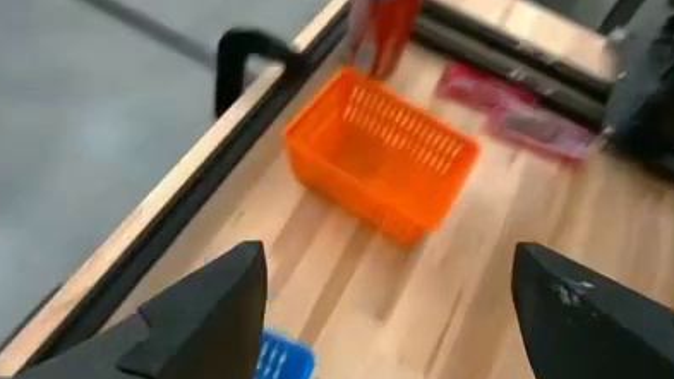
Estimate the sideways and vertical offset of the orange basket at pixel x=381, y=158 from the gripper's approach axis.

Shift 0.024 m to the right and 0.117 m down.

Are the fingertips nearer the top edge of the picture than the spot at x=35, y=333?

Yes.

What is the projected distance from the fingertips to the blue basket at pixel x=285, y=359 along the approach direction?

0.212 m in the pointing direction.

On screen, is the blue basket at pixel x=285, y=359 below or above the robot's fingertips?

In the picture, the blue basket at pixel x=285, y=359 is below the robot's fingertips.

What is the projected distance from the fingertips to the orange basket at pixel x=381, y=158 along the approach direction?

0.423 m in the pointing direction.

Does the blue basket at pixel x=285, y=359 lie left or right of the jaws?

left

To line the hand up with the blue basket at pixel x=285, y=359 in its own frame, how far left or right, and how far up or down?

The alignment correction needed for the blue basket at pixel x=285, y=359 in gripper coordinates is 0.051 m to the left and 0.189 m down.

